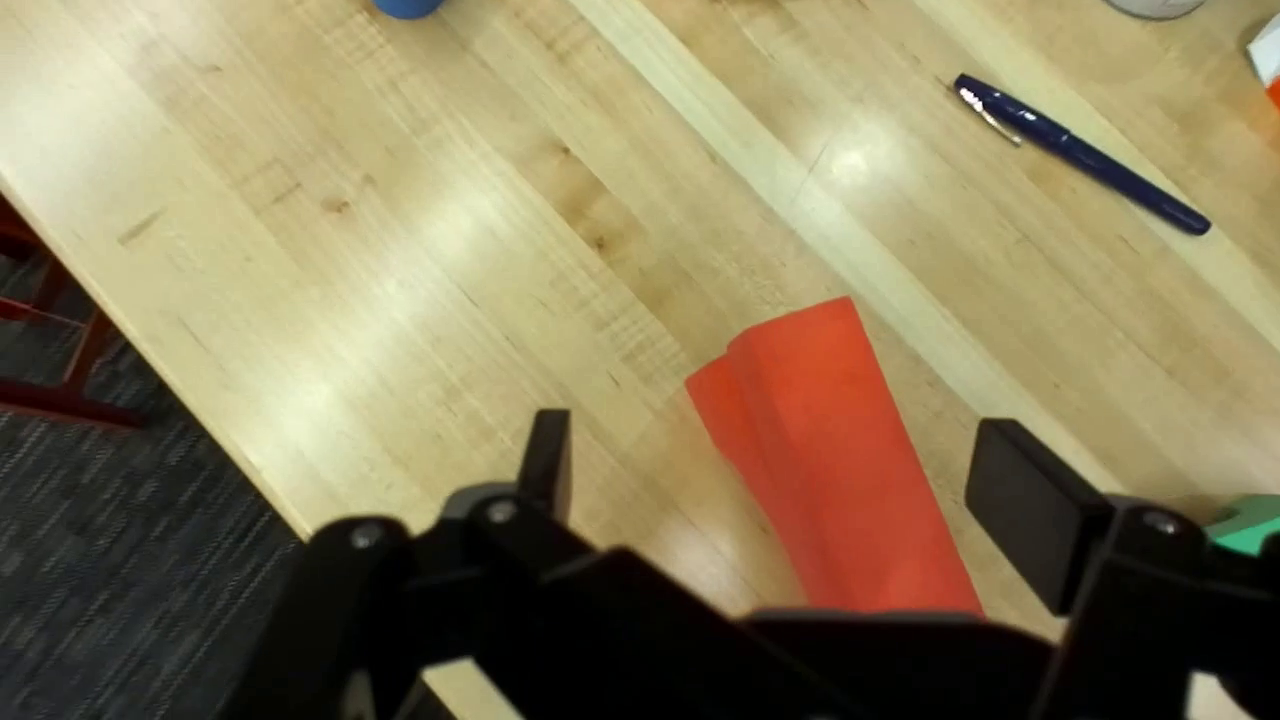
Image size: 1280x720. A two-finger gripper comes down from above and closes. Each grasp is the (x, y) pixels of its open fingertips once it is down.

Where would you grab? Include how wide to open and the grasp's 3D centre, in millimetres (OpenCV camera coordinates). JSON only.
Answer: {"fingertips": [[1058, 185], [1089, 135]], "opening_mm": 32, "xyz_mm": [215, -99, 363]}

